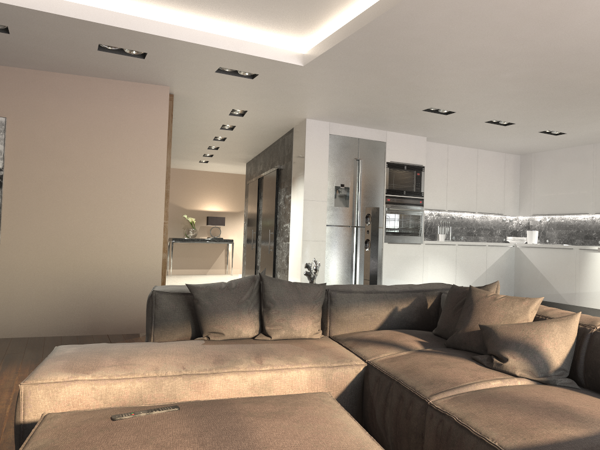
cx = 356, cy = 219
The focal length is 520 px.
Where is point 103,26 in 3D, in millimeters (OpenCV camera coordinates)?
(-1844, -1408, 3755)

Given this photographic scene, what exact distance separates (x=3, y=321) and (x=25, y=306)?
22 centimetres

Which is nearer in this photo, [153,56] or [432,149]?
[153,56]

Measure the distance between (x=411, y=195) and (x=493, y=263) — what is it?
1.86 metres

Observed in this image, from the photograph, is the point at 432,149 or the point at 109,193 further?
the point at 432,149

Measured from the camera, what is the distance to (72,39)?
4033mm

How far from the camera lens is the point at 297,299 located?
3064mm

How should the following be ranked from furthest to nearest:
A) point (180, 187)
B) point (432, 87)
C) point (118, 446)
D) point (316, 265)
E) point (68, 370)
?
1. point (180, 187)
2. point (432, 87)
3. point (316, 265)
4. point (68, 370)
5. point (118, 446)

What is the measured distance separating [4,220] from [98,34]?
6.79ft

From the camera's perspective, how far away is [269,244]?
7.89 meters

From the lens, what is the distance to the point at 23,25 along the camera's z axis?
378cm

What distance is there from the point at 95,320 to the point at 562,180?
666cm

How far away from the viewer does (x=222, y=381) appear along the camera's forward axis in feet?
7.89

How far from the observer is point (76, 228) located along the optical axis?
4.94 metres

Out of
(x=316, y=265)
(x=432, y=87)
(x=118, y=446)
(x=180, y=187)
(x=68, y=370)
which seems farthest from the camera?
(x=180, y=187)

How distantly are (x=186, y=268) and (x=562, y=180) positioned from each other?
8.55 m

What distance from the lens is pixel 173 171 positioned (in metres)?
12.1

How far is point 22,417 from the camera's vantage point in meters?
2.14

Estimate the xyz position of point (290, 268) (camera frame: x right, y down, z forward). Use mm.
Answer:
(-884, 647, 6918)

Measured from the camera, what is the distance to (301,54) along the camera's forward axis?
4.48 meters

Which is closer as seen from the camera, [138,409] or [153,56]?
[138,409]

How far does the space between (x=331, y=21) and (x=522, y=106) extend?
8.42 feet

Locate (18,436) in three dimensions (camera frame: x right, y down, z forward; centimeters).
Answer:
(-141, 90, 215)
